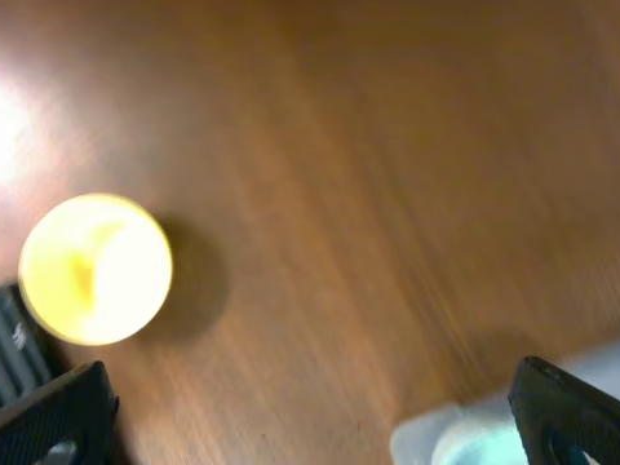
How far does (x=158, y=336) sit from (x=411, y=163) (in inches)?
11.33

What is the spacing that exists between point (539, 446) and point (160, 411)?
0.382 metres

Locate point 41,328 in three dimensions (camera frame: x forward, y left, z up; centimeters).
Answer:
(38.7, 24.6, -8.8)

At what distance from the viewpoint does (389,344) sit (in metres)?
0.396

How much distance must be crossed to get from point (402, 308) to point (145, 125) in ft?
0.966

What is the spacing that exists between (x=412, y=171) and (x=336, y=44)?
0.139m

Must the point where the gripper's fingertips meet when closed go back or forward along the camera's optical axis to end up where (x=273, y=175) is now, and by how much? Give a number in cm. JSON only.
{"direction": "forward", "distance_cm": 29.8}

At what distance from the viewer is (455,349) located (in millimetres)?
398

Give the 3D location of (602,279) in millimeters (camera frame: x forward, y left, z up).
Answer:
(399, -285, -46)

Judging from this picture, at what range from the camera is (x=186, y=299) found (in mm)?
393

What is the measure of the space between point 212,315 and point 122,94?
0.221 metres

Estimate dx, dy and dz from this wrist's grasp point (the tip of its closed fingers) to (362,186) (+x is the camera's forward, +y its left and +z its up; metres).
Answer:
(0.299, -0.049, 0.077)

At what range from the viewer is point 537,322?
0.399 meters

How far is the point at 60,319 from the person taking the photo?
1.163 feet

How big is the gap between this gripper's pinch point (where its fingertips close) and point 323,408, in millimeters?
329

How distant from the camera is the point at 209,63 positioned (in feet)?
1.283

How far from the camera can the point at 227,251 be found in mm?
393

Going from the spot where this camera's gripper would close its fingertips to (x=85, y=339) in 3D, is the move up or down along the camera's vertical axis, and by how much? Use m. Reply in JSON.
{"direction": "down", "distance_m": 0.056}

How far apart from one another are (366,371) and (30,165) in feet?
1.203

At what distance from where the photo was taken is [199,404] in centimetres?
39.4

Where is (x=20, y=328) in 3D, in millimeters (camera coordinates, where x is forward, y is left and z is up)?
(373, 257, -85)

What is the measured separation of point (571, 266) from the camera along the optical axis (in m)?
0.399
